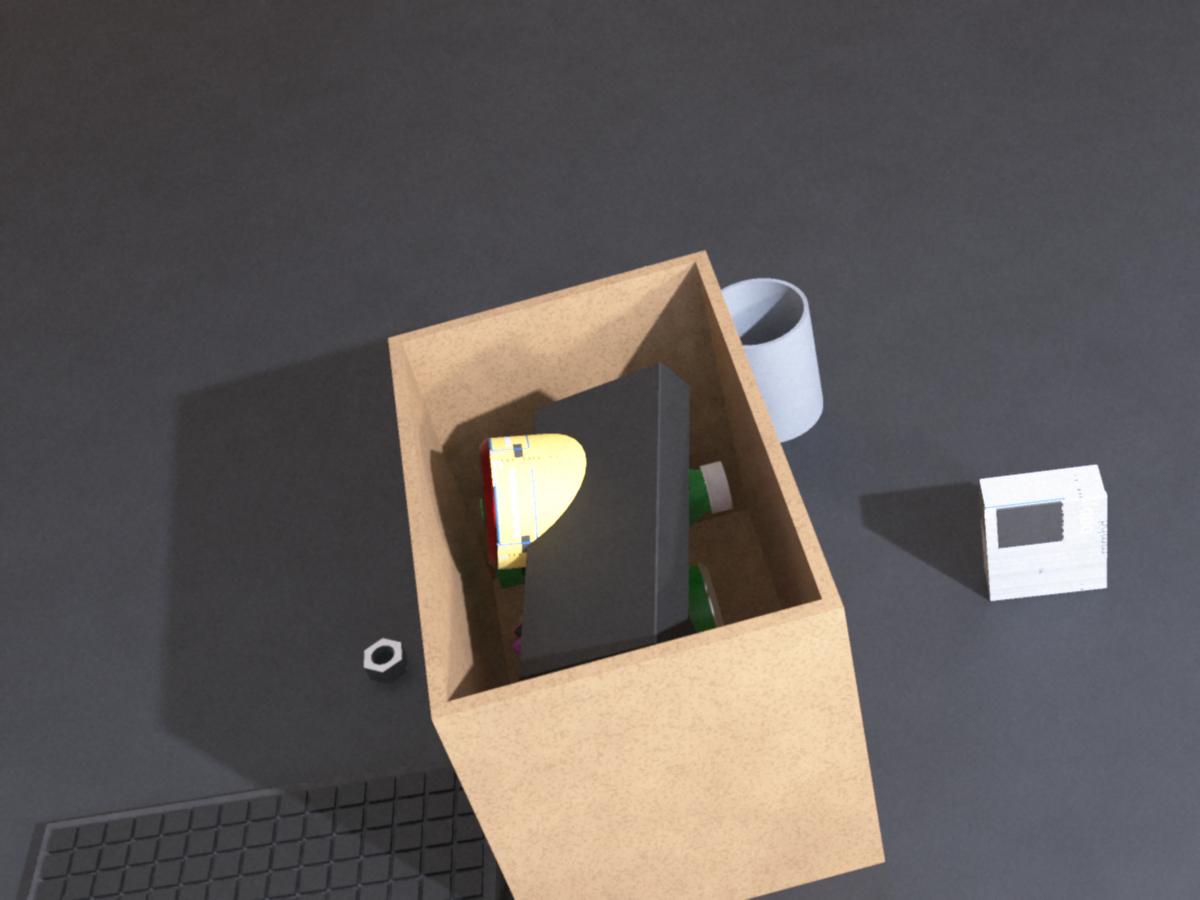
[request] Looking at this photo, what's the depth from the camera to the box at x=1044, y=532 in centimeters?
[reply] 96.7 cm
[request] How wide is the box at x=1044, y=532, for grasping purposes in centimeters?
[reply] 7.3 cm
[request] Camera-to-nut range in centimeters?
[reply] 108.0 cm
